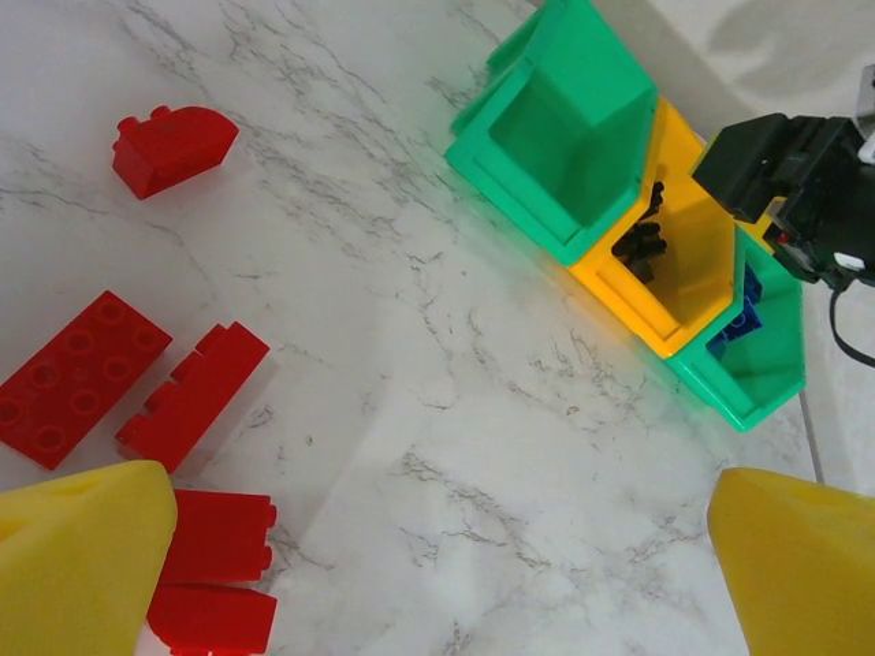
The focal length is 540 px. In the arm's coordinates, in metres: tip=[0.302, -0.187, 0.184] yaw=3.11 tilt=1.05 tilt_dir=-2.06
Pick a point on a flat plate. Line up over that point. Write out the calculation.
Flat plate: pixel (75, 376)
Where the gripper would land: (211, 509)
Gap right in the picture ≈ -0.053 m
Gap up in the picture ≈ 0.044 m
Picture right, in the arm's axes = (cos(yaw), sin(yaw)) = (cos(3.11), sin(3.11)) = (-1.000, 0.032)
Picture up, in the arm's axes = (-sin(yaw), cos(yaw)) = (-0.032, -1.000)
Move = gap right × picture right + gap up × picture up = -0.053 × (-1.000, 0.032) + 0.044 × (-0.032, -1.000) = (0.052, -0.046) m
Goal = tip + move = (0.302, -0.187) + (0.052, -0.046) = (0.354, -0.233) m
Length of the move = √(0.052² + (-0.046)²) = 0.069 m
Lined up before moving (within 0.02 m)? 0.069 ≥ 0.02, so no
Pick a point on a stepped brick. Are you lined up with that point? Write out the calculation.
Stepped brick: pixel (192, 397)
Where the gripper would land: (211, 509)
Gap right in the picture ≈ -0.014 m
Gap up in the picture ≈ 0.042 m
Picture right, in the arm's axes = (cos(yaw), sin(yaw)) = (cos(3.11), sin(3.11)) = (-1.000, 0.032)
Picture up, in the arm's axes = (-sin(yaw), cos(yaw)) = (-0.032, -1.000)
Move = gap right × picture right + gap up × picture up = -0.014 × (-1.000, 0.032) + 0.042 × (-0.032, -1.000) = (0.013, -0.042) m
Goal = tip + move = (0.302, -0.187) + (0.013, -0.042) = (0.315, -0.229) m
Length of the move = √(0.013² + (-0.042)²) = 0.044 m
Lined up (within 0.02 m)? 0.044 ≥ 0.02, so no
